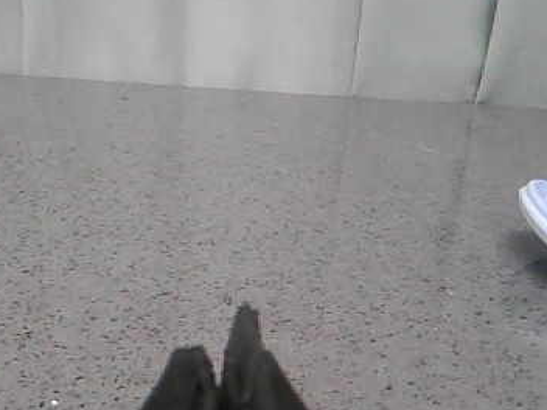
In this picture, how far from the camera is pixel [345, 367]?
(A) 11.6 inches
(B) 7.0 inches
A
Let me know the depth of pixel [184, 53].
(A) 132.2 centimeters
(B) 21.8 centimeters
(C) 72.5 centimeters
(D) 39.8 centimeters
C
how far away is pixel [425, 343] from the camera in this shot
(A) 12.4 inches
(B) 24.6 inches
A
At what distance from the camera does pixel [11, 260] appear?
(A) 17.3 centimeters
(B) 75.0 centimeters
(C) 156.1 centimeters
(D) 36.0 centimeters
D
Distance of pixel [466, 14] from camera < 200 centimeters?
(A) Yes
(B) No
A
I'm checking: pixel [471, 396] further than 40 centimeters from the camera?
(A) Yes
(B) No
B
